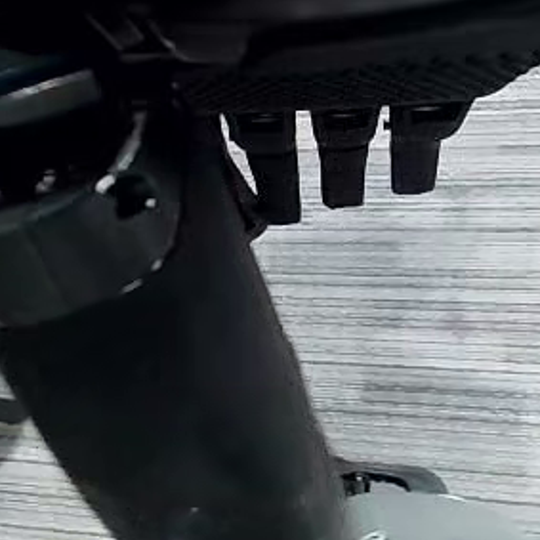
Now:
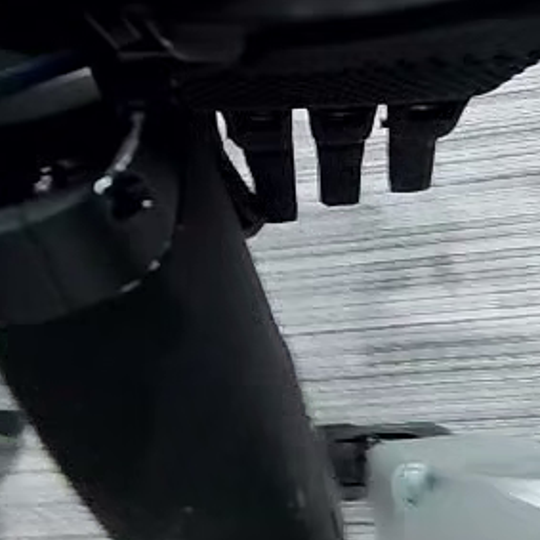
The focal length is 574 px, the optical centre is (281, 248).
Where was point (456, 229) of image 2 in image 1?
[473, 277]
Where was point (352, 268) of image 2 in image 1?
[361, 301]
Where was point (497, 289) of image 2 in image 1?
[506, 342]
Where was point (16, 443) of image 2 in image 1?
[15, 432]
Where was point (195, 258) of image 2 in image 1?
on the gripper
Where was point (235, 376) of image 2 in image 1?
on the gripper
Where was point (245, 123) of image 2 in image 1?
on the gripper
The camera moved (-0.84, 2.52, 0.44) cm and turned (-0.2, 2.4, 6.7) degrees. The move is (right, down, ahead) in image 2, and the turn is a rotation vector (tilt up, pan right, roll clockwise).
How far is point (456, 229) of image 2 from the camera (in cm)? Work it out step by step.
In image 1: (473, 277)
Lens distortion: small
With the camera's turn undone = (473, 277) rotated by (0.2, -2.4, -6.7) degrees = (449, 254)
Parallax in y = 254 - 229 = 25 px
Pixels from centre = 254 - 248 = 6 px
Depth = (focal length * move down - pixels from centre * move ahead) / parallax = (574 * 2.52 - 6 * 0.44) / 25 = (1446.48 - 2.64) / 25 = 1443.84 / 25 = 57.8 cm
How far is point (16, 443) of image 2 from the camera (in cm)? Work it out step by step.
In image 1: (15, 432)
Lens distortion: small
With the camera's turn undone = (15, 432) rotated by (0.2, -2.4, -6.7) degrees = (9, 465)
Parallax in y = 465 - 443 = 22 px
Pixels from centre = 465 - 248 = 217 px
Depth = (focal length * move down - pixels from centre * move ahead) / parallax = (574 * 2.52 - 217 * 0.44) / 22 = (1446.48 - 95.48) / 22 = 1351 / 22 = 61.4 cm
